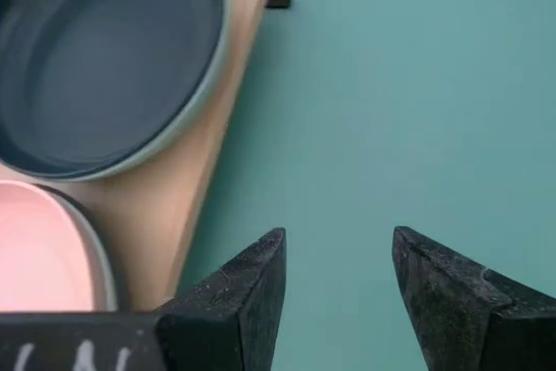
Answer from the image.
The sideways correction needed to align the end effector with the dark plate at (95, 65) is 6.6 inches to the left.
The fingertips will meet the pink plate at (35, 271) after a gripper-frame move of 8.0 inches to the left, 3.0 inches down and 3.9 inches forward.
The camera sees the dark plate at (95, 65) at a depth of 9.5 inches.
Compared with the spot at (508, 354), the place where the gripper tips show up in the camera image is higher.
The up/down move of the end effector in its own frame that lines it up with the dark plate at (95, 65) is 2.3 inches up.
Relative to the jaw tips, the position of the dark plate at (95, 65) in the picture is higher.
